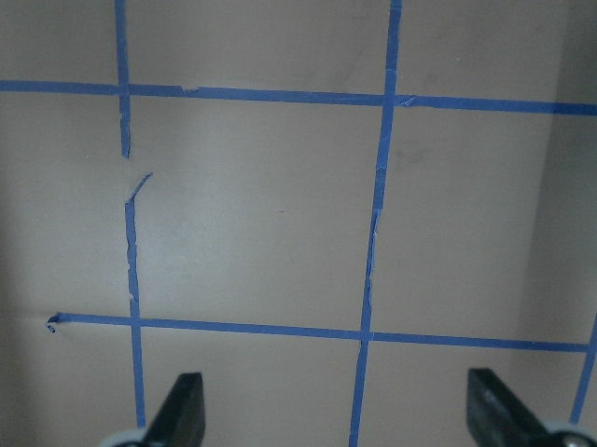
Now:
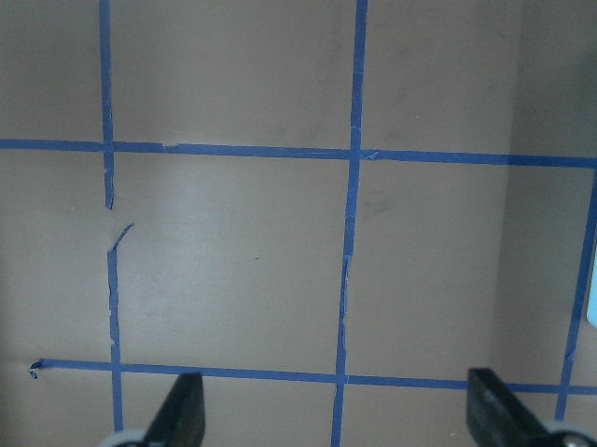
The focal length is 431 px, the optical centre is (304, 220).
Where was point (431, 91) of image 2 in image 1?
[474, 31]
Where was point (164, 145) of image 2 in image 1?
[184, 89]
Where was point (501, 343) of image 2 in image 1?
[532, 300]
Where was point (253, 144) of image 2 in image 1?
[279, 88]
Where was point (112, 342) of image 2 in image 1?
[131, 296]
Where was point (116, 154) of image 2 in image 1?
[132, 97]
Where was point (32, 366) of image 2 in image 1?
[49, 320]
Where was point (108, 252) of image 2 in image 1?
[126, 204]
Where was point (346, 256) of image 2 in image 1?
[375, 210]
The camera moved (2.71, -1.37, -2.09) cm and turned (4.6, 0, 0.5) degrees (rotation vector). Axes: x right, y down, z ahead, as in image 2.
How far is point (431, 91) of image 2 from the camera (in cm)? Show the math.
In image 1: (474, 31)
Lens distortion: small
Corrected for the turn = (474, 31) rotated by (-4.6, 0, -0.5) degrees = (467, 70)
Parallax in x = 467 - 431 = 36 px
Pixels from centre = 467 - 304 = 163 px
Depth = (focal length * move right - pixels from centre * move ahead) / parallax = (431 * 2.71 - 163 * (-2.09)) / 36 = (1168.01 - (-340.67)) / 36 = 1508.68 / 36 = 41.9 cm
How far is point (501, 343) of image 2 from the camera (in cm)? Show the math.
In image 1: (532, 300)
Lens distortion: small
Corrected for the turn = (532, 300) rotated by (-4.6, 0, -0.5) degrees = (537, 334)
Parallax in x = 537 - 501 = 36 px
Pixels from centre = 537 - 304 = 233 px
Depth = (focal length * move right - pixels from centre * move ahead) / parallax = (431 * 2.71 - 233 * (-2.09)) / 36 = (1168.01 - (-486.97)) / 36 = 1654.98 / 36 = 46.0 cm
